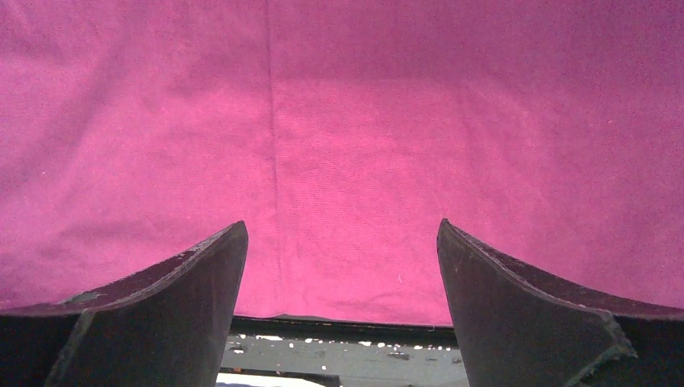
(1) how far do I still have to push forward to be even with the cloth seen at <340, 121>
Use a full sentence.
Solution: Along the gripper's pointing direction, the cloth seen at <340, 121> lies ahead of the fingertips by 12.3 centimeters.
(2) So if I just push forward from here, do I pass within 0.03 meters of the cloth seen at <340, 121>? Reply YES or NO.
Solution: NO
